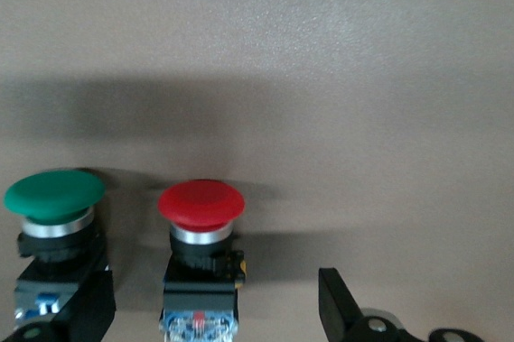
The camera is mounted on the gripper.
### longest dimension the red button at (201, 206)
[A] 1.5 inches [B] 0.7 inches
A

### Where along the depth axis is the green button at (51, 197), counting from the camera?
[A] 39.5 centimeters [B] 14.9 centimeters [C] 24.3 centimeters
B

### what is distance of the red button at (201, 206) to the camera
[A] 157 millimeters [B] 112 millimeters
A

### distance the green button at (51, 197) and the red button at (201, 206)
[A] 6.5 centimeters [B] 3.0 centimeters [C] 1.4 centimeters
A

